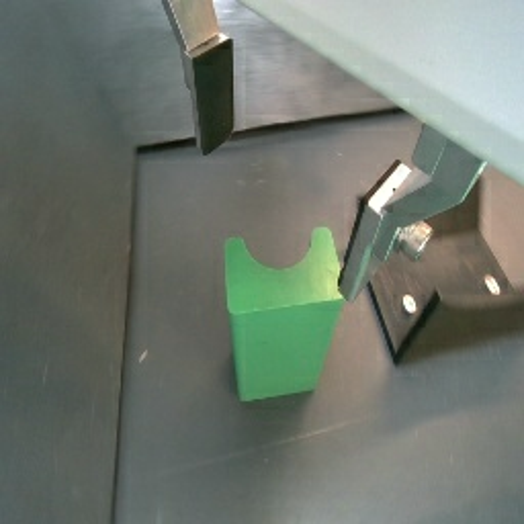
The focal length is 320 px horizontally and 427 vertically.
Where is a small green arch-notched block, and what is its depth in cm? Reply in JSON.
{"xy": [283, 320], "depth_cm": 16.4}
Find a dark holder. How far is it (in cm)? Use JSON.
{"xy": [457, 308], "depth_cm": 19.7}
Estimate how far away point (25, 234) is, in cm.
21.8
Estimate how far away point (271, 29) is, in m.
0.350
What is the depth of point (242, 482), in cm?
21.1
